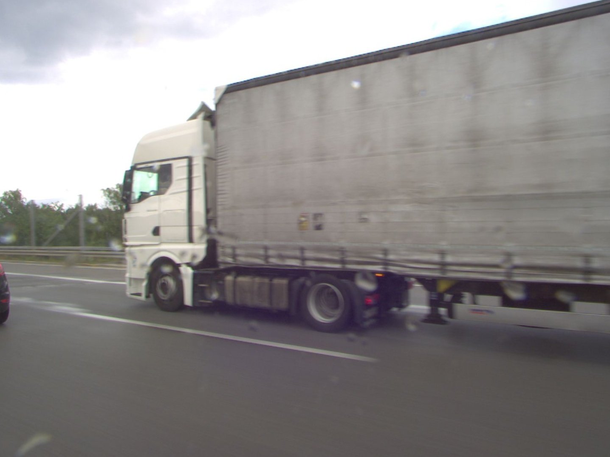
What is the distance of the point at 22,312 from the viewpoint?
593 centimetres

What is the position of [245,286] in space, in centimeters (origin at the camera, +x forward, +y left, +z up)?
(739, 107, -99)

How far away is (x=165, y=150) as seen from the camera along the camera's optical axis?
8343mm

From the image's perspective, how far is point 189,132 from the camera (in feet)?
26.6

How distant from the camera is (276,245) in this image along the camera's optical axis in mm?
6776

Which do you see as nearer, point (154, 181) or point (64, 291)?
point (154, 181)

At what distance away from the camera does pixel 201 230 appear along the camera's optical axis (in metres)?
7.77

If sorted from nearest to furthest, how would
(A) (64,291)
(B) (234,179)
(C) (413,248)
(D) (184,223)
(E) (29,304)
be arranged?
(C) (413,248)
(E) (29,304)
(B) (234,179)
(D) (184,223)
(A) (64,291)

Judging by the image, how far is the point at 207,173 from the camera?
304 inches

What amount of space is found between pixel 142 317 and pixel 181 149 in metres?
3.16

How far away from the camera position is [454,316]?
767cm

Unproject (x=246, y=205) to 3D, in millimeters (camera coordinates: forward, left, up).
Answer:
(7926, 1123, 428)

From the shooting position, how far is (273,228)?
6.81 meters

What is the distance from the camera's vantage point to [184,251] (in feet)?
26.1

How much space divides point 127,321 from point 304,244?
11.6 feet

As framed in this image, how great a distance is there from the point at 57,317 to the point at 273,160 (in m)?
5.03

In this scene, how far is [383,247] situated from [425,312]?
1.11 m

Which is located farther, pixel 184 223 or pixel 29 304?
pixel 184 223

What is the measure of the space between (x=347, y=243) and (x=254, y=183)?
78.2 inches

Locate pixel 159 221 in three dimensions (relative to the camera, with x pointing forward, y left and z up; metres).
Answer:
(8.39, 2.94, 0.13)

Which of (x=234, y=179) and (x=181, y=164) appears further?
(x=181, y=164)

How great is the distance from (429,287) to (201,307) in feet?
13.9

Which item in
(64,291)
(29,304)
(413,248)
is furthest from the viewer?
(64,291)
